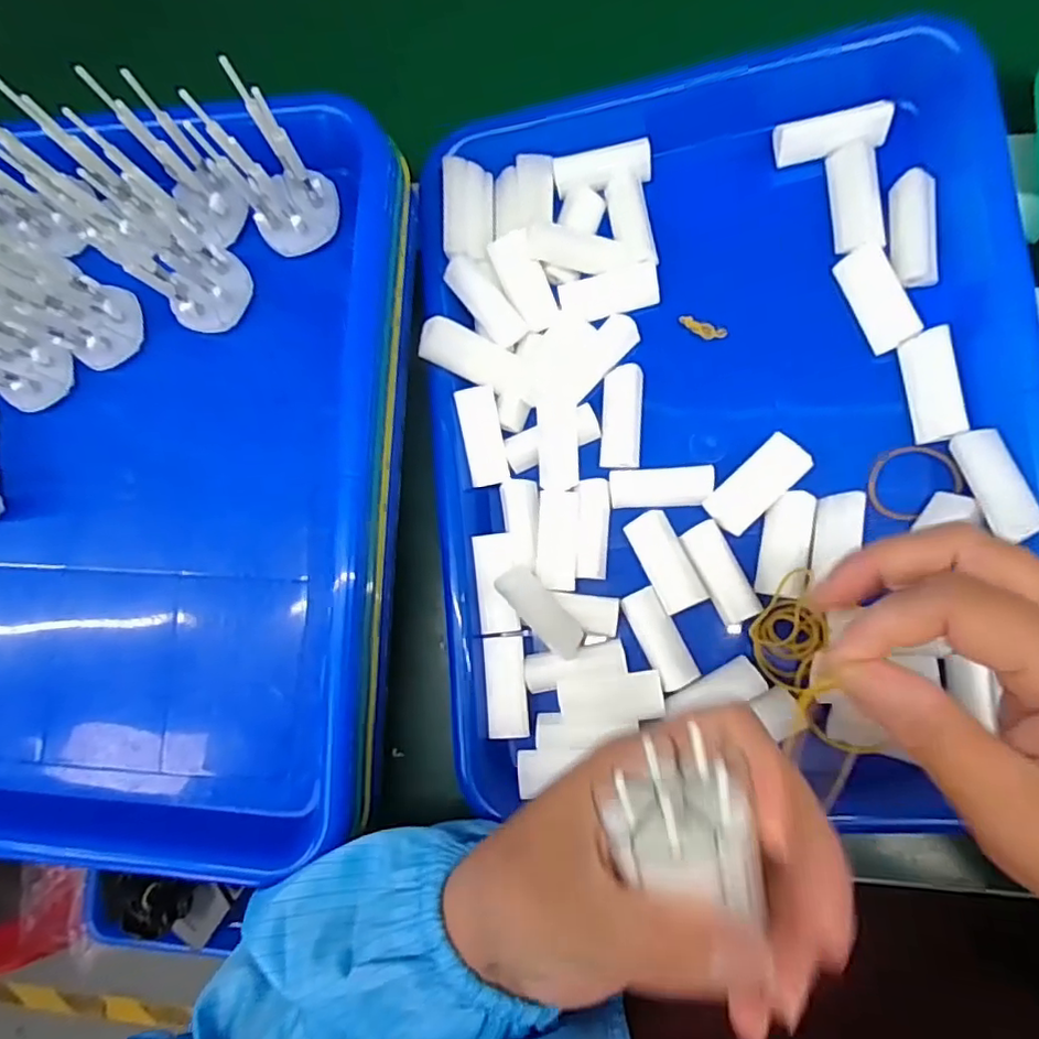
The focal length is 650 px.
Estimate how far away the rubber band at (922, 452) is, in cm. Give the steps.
Endpoints: (867, 484), (964, 484)
Real span ~ 4.2 cm
Span in the image = 964 - 867 = 97 px
Depth = focal length * real span / span in the image = 650 * 4.2 / 97 = 28.1 cm
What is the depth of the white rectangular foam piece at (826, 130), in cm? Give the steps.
Endpoints: (772, 148), (893, 119)
Real span ~ 5.6 cm
Span in the image = sqrt((893 - 772)**2 + (148 - 119)**2) = 124 px
Depth = focal length * real span / span in the image = 650 * 5.6 / 124 = 29.4 cm
